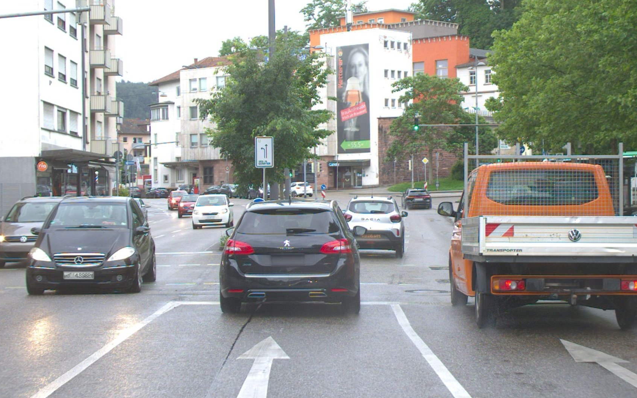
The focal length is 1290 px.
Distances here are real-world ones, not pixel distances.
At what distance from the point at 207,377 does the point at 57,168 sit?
5789 cm

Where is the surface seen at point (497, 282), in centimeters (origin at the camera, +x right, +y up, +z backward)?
(187, -87, -1342)

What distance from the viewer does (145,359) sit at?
11624mm

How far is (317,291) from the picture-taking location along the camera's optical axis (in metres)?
15.1

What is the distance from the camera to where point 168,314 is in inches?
643

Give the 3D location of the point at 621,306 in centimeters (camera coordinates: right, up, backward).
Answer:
(330, -116, -1400)

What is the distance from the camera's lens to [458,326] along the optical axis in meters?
14.9

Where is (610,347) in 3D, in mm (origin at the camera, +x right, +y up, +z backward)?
(2931, -1485, -12896)

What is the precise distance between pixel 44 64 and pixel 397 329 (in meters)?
54.9

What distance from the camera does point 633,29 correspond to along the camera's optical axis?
119ft

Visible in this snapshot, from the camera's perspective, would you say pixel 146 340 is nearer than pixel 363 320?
Yes

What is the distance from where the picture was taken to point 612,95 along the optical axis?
45.4 m

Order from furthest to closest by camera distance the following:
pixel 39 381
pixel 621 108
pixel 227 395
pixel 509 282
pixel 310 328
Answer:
pixel 621 108
pixel 310 328
pixel 509 282
pixel 39 381
pixel 227 395

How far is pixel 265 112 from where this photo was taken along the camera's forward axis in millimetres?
37021

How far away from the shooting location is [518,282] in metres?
13.2

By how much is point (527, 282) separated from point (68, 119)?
199 ft

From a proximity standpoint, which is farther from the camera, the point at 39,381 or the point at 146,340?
the point at 146,340

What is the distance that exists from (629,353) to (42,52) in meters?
57.5

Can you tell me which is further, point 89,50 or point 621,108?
point 89,50

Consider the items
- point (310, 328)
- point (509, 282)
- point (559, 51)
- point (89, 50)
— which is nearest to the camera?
point (509, 282)

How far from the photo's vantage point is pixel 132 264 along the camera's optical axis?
828 inches

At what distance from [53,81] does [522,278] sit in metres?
55.4

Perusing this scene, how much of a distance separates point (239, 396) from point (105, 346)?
3680 mm
